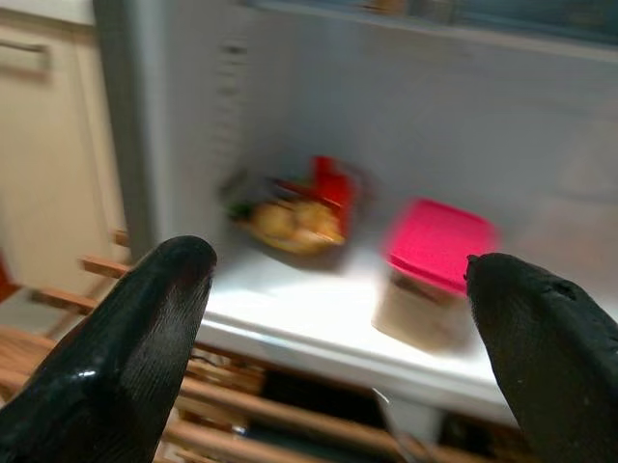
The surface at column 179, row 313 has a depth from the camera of 7.8 centimetres.
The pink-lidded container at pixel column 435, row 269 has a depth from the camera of 25.4 centimetres.
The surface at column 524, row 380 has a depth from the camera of 7.7 centimetres.
